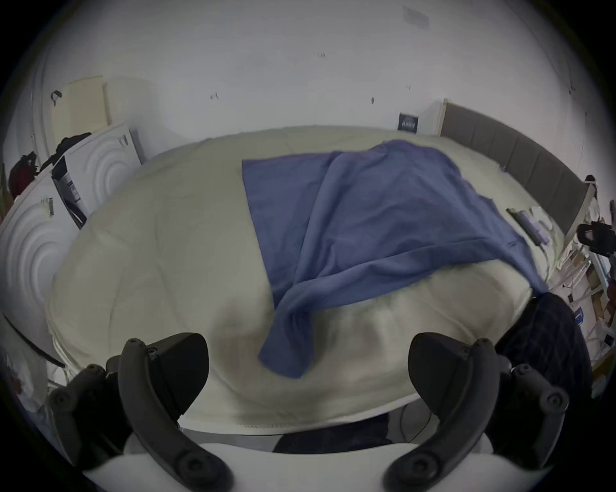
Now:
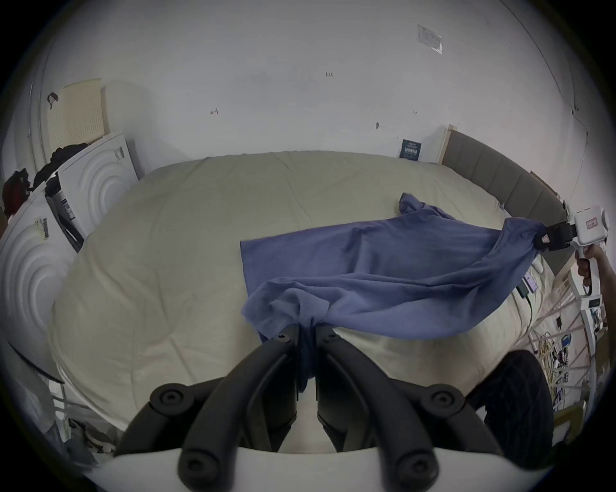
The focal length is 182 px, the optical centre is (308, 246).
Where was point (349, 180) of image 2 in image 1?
[347, 139]
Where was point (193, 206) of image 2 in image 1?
[194, 167]
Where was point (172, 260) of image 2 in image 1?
[170, 205]
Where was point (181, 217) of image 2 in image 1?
[181, 176]
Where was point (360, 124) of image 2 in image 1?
[355, 99]
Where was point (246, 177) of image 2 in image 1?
[246, 144]
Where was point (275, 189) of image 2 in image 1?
[275, 147]
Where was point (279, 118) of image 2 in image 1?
[276, 97]
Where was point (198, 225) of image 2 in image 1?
[198, 178]
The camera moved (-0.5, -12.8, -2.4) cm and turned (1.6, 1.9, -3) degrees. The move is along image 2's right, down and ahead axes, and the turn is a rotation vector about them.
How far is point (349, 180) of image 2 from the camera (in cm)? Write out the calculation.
In image 1: (347, 139)
Lens distortion: too large to triangulate
Depth ≈ 63.2 cm
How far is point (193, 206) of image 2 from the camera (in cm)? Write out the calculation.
In image 1: (194, 167)
Lens distortion: too large to triangulate
Depth ≈ 48.0 cm
